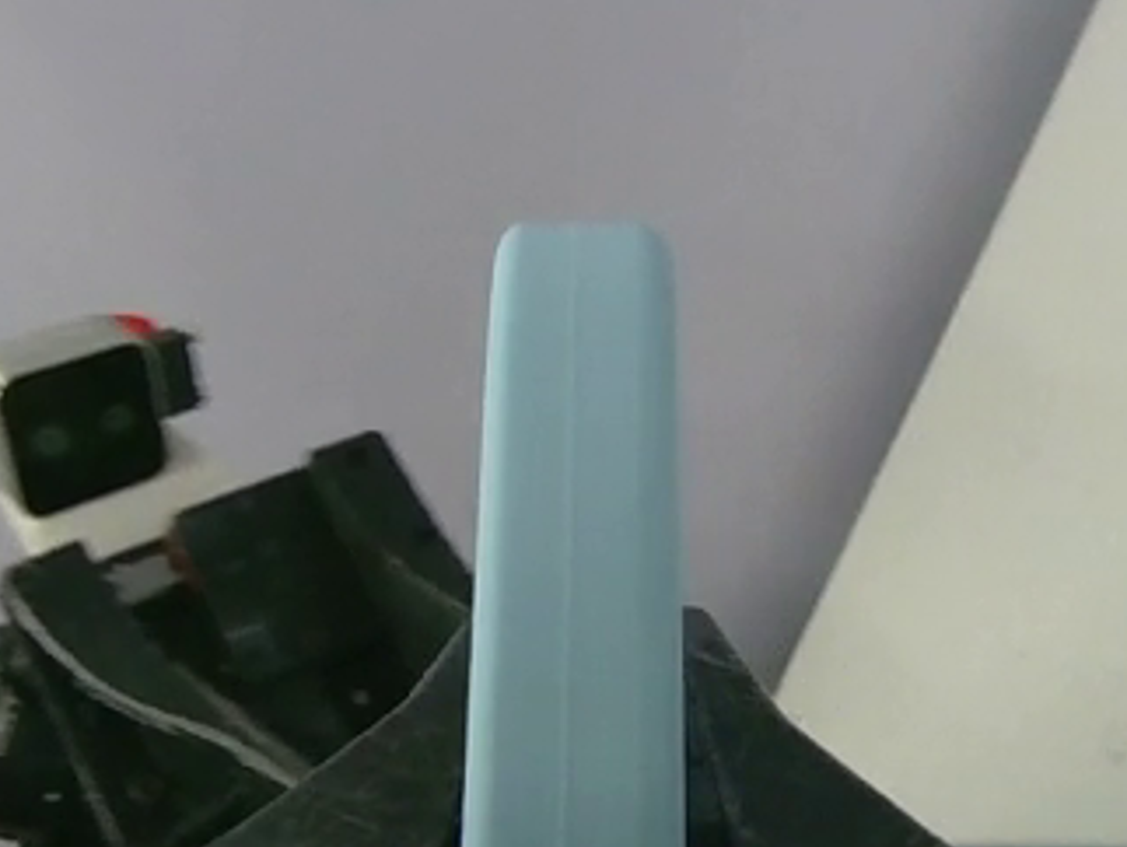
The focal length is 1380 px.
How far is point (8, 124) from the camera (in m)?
0.714
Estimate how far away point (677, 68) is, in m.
0.799
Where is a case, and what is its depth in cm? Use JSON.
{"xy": [575, 425], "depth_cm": 9.4}
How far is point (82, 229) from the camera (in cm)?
73.6
